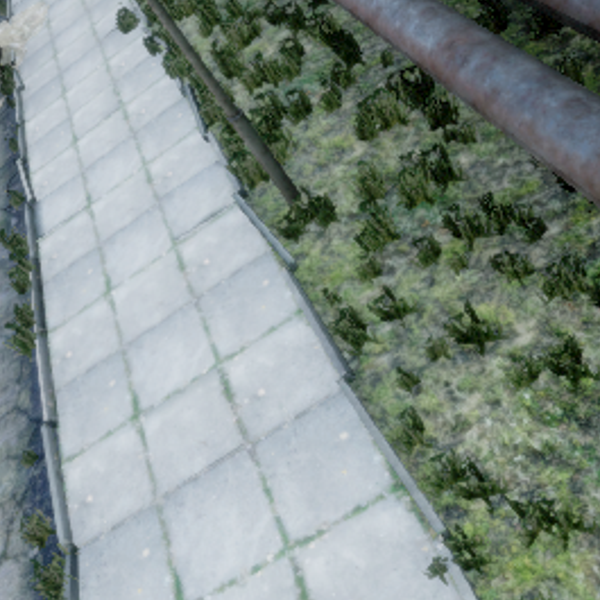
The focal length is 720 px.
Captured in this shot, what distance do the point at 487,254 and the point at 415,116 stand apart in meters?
2.14

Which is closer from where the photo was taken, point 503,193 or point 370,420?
point 370,420

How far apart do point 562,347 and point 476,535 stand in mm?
1453

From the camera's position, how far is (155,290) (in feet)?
27.3

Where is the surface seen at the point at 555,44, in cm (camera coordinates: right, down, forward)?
(249, -261, 770)

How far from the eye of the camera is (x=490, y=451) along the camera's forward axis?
18.6ft

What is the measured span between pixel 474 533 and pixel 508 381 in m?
1.15

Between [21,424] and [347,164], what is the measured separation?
471 cm

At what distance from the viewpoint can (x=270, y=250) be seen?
309 inches

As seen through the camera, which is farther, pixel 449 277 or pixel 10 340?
pixel 10 340

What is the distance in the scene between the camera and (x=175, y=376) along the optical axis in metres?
7.42

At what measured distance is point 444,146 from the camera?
24.9ft

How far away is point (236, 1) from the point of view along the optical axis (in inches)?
431

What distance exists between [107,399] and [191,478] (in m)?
1.58

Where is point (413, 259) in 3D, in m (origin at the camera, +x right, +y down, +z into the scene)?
(0.97, -0.41, 6.95)

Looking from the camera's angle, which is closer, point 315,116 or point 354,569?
point 354,569

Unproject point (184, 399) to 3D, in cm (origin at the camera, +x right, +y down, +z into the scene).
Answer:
(-117, 96, 717)

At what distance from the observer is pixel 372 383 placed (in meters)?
6.39

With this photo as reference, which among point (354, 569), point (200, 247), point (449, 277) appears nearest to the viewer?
point (354, 569)

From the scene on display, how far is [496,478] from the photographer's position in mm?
5547

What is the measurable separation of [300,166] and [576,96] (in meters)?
3.56

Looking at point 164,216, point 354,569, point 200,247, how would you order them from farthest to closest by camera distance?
1. point 164,216
2. point 200,247
3. point 354,569

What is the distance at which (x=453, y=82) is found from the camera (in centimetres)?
633
